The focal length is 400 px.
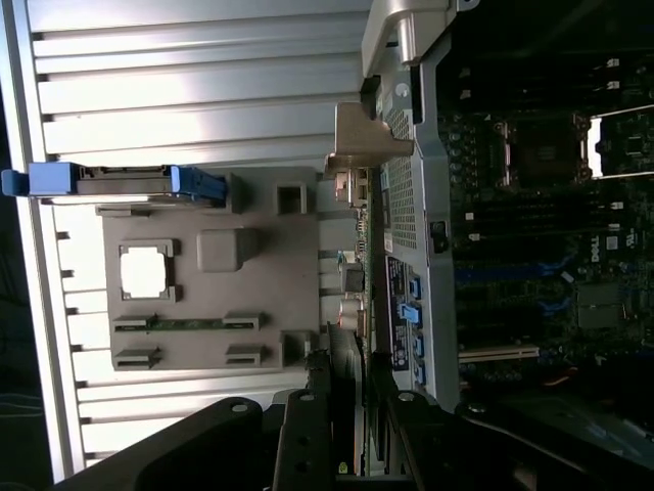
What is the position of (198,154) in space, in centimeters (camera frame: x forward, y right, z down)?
(41.1, -13.0, -9.8)

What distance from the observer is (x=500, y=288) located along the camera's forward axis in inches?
16.04

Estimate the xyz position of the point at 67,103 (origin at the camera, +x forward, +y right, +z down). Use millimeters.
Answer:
(406, -263, -150)

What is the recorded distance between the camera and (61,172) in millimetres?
252

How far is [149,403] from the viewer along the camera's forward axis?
431 mm

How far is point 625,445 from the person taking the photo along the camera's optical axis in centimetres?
30.7

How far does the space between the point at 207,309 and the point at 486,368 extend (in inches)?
11.55

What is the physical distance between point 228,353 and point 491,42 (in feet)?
1.26

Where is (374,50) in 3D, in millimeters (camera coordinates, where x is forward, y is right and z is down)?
(300, 36, -150)

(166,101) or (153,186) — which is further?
(166,101)

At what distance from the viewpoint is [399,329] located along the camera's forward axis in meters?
0.41

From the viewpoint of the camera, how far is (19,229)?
412mm

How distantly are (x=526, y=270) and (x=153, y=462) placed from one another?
1.326 feet

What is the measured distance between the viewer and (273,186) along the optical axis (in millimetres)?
409

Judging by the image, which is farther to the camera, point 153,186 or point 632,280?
point 632,280

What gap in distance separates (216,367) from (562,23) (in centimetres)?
44.5

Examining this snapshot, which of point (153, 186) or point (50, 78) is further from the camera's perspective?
point (50, 78)

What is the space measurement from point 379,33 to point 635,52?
288 millimetres

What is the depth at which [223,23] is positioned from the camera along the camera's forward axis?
39.9cm

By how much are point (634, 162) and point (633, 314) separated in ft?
0.51

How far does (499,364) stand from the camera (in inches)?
16.13
